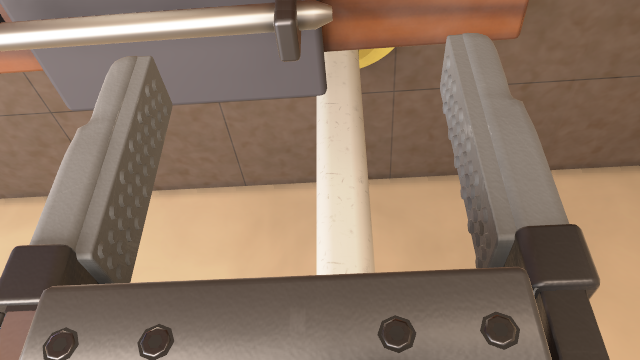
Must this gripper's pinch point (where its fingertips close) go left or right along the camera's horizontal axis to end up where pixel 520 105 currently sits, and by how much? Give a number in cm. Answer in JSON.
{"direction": "right", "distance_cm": 4.5}

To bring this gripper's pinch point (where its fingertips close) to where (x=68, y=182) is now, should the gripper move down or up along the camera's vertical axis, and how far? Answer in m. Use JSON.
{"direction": "down", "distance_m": 0.027}

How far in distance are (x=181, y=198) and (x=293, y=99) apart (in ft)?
1.93

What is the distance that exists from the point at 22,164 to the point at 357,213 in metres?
1.36

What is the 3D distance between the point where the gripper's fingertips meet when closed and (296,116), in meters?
1.41

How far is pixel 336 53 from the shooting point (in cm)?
106.5

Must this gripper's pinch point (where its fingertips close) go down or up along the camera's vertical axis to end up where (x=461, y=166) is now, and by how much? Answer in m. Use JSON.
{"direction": "down", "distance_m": 0.024}

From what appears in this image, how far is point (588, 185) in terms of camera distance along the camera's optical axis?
1684 millimetres

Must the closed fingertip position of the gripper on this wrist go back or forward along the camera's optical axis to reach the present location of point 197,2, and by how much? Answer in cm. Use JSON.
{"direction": "forward", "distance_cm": 22.5}

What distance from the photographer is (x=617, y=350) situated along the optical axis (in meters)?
1.36

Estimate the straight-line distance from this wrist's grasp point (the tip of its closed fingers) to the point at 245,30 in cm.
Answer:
17.3

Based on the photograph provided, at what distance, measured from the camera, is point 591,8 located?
1.24 metres

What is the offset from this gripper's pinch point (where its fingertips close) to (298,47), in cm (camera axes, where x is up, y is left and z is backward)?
(4.6, 0.7, -15.5)

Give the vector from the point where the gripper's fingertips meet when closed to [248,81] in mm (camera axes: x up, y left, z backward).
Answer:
(51, 52, -281)

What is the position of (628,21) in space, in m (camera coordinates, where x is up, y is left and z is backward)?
(0.391, -0.761, -1.271)

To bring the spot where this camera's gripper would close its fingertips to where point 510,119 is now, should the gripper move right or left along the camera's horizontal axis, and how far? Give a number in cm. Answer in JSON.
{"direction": "right", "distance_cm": 4.2}

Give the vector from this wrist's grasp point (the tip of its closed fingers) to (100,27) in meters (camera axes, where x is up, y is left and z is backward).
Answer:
(0.058, 0.117, -0.160)

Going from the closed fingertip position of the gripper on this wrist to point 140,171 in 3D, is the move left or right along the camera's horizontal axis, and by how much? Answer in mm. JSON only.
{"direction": "left", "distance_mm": 34}

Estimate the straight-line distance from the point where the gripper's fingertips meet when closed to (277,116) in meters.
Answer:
1.41

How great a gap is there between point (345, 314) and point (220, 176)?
1.72m
